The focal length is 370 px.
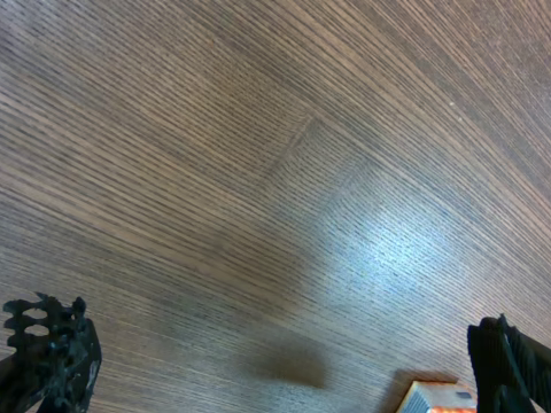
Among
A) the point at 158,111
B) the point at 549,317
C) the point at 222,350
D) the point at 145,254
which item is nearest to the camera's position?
the point at 158,111

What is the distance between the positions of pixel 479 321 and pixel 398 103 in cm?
17.5

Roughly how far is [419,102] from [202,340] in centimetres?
16.7

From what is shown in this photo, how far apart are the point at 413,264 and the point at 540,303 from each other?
13.0 cm

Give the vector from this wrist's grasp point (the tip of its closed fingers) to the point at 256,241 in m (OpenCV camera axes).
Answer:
(-0.012, -0.016, 0.093)

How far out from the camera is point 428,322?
0.244 metres

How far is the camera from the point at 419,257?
0.221 meters

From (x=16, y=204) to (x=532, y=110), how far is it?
260mm

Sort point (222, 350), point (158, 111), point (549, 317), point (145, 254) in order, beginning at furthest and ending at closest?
point (549, 317), point (222, 350), point (145, 254), point (158, 111)

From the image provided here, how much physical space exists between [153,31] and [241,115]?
0.153ft

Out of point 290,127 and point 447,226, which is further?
point 447,226

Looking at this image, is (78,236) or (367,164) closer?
(78,236)

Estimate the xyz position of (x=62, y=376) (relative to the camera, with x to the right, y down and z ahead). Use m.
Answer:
(-0.046, 0.037, 0.081)

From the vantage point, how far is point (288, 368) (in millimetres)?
225

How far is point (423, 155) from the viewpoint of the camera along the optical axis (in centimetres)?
19.5

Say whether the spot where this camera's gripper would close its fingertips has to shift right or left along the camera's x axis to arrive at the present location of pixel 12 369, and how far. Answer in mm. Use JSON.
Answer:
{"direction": "left", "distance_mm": 51}

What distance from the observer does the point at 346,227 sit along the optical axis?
0.653ft

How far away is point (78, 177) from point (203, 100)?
0.061 metres

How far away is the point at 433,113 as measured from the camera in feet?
0.616

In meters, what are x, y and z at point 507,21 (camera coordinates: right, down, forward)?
(0.116, -0.093, 0.180)

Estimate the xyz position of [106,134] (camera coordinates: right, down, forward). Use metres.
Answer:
(-0.068, -0.029, 0.152)

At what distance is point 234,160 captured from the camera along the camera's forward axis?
0.170 m

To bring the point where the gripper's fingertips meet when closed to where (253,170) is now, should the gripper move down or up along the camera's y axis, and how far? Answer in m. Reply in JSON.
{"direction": "up", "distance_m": 0.051}

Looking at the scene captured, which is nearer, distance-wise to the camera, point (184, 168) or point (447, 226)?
point (184, 168)

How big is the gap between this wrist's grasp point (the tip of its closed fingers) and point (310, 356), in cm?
14.5

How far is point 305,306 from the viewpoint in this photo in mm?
211

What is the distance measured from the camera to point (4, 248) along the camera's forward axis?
0.158 meters
